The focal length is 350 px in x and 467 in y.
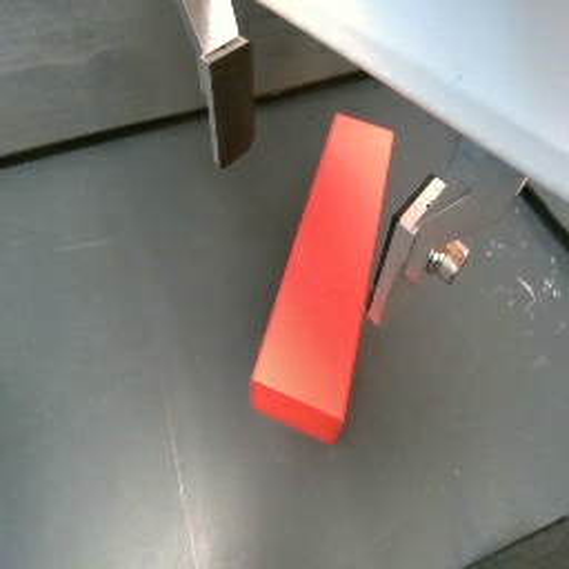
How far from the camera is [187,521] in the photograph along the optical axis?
0.142 meters

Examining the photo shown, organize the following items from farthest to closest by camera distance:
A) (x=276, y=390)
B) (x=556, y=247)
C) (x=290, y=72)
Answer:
(x=290, y=72)
(x=556, y=247)
(x=276, y=390)

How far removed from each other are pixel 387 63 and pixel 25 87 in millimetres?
240

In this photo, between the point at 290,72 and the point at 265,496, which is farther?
the point at 290,72

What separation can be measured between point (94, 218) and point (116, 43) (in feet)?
0.302

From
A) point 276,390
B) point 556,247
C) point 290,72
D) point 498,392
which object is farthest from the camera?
point 290,72

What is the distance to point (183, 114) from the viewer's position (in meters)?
0.252

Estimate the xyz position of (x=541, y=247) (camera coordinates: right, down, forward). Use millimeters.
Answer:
(168, -19, 220)

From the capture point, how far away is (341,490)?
0.150m

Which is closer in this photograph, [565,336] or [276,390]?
[276,390]

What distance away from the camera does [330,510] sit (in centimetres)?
14.7

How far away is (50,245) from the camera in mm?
200

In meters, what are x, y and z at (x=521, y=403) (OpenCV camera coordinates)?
(0.122, 0.044, 0.172)

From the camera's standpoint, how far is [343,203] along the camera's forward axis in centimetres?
19.1

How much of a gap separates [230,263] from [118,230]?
2.75 inches

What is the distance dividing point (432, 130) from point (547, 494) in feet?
0.647

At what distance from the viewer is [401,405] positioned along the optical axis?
0.168m

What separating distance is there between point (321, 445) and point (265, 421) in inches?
1.05

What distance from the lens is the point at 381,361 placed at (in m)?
0.178

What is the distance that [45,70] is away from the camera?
0.721 feet

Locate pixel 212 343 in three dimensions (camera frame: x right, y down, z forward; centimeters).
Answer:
(-3.3, 2.2, 17.8)

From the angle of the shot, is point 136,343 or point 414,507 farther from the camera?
point 136,343
